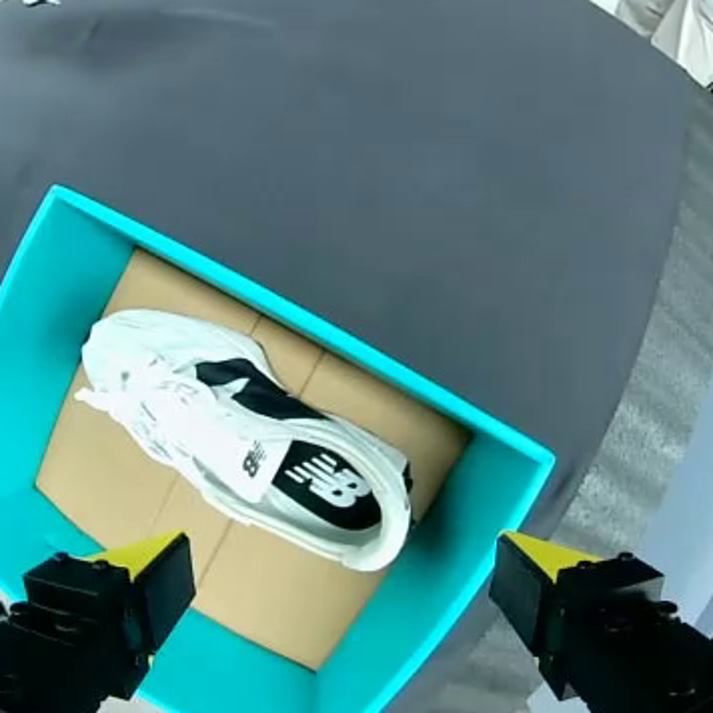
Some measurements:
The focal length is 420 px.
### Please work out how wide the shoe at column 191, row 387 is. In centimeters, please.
9.0

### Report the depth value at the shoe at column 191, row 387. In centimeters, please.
26.2

